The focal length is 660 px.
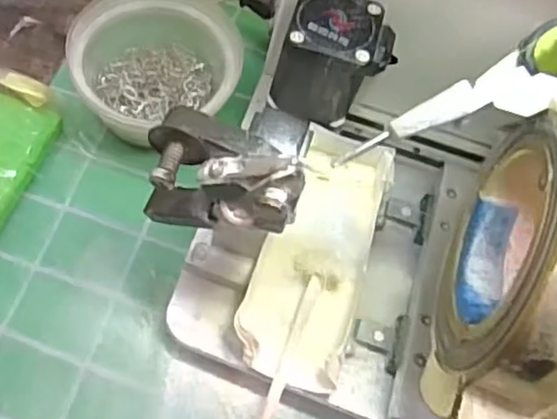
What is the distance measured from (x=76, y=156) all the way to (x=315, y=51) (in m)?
0.159

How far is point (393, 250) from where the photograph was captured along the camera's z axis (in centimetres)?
37.0

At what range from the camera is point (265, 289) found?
0.341 meters

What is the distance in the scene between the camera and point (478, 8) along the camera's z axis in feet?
1.074

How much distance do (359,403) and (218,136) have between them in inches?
6.11

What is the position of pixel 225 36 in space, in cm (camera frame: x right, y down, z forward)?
(-3.1, -10.1, 37.8)

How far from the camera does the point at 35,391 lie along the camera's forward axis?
318 mm

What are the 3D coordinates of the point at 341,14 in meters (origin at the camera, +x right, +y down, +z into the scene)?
(0.029, -0.094, 0.318)

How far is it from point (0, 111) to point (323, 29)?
195mm

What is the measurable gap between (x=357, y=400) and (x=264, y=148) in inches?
5.59

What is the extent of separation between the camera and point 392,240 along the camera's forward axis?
0.371m

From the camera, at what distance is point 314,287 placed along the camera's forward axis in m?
0.337

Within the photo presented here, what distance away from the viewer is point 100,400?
1.058 ft

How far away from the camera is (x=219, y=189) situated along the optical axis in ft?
0.812

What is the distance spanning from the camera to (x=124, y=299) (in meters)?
0.348

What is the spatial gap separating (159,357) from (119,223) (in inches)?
3.09

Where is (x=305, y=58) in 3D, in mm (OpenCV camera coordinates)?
(12, -72, 314)
